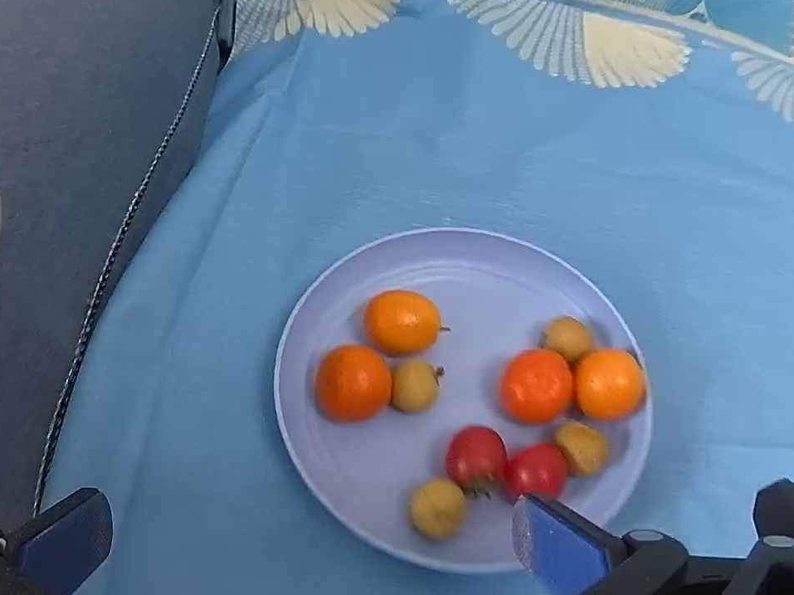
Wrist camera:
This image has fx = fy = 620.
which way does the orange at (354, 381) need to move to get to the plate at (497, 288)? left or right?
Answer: Right
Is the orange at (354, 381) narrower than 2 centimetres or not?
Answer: No
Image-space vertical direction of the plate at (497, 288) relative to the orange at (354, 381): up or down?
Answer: Up
